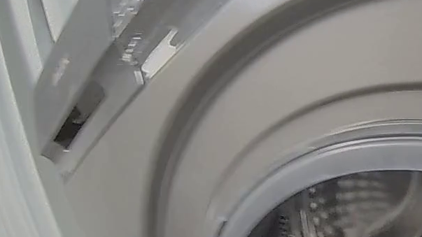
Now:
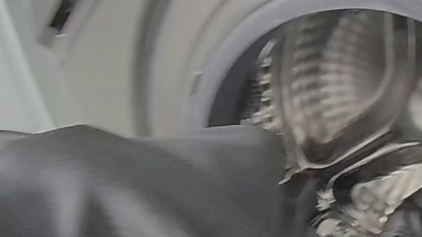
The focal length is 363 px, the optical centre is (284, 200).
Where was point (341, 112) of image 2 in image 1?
[362, 225]
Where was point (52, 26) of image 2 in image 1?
[58, 141]
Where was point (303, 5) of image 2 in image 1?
[349, 163]
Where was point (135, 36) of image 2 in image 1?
[150, 169]
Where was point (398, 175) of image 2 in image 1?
out of view
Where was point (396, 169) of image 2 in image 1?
out of view
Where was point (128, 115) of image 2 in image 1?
out of view
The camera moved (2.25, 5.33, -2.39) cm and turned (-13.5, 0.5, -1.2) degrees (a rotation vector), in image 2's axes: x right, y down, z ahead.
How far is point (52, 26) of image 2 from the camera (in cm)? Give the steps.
Same point in image 1: (58, 141)
Lens distortion: too large to triangulate
Depth by eye ≈ 34.6 cm
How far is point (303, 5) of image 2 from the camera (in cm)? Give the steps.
Same point in image 1: (349, 163)
Lens distortion: too large to triangulate
Depth by eye ≈ 20.3 cm
